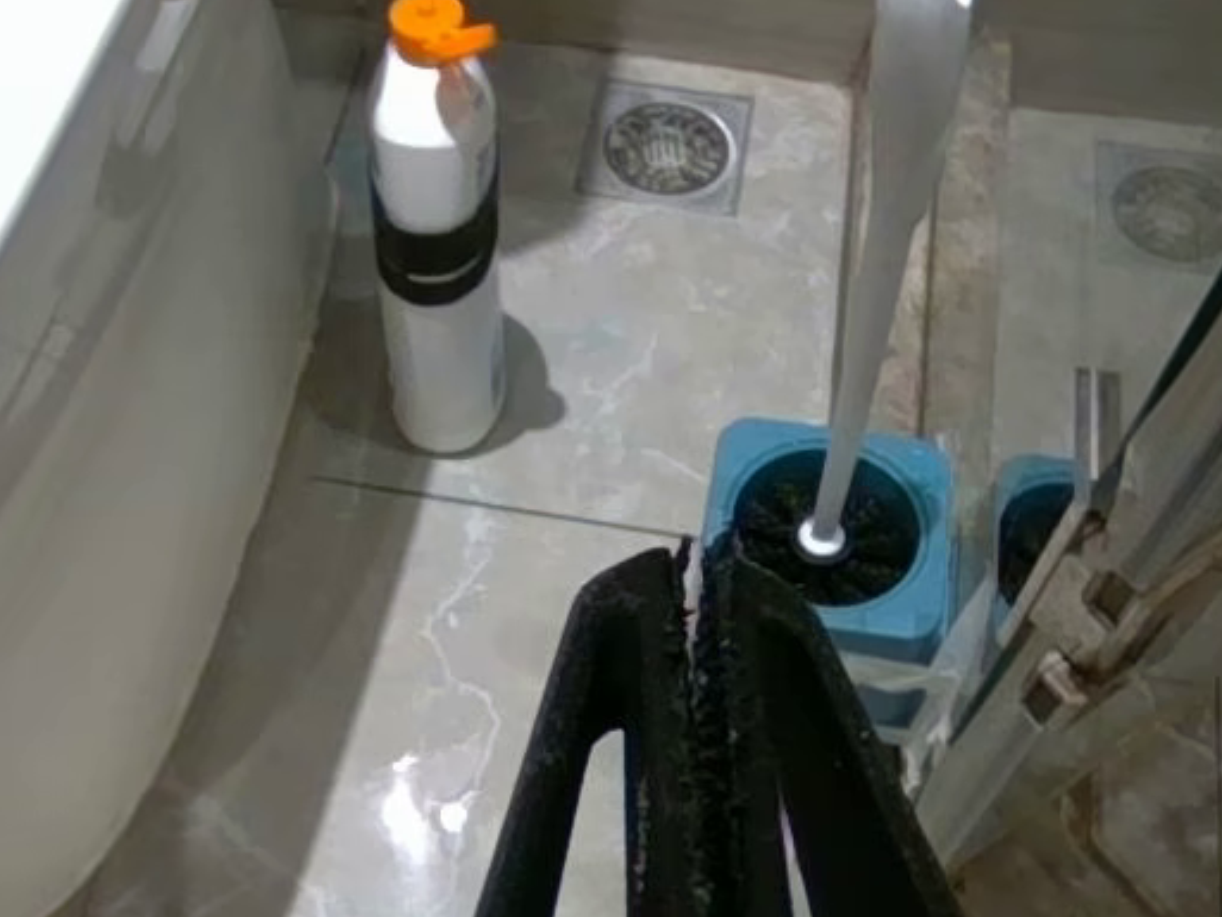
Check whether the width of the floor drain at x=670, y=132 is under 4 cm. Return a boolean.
False
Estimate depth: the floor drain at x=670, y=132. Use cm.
About 95.2 cm
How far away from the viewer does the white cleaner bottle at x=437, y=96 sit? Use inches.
About 24.5 in
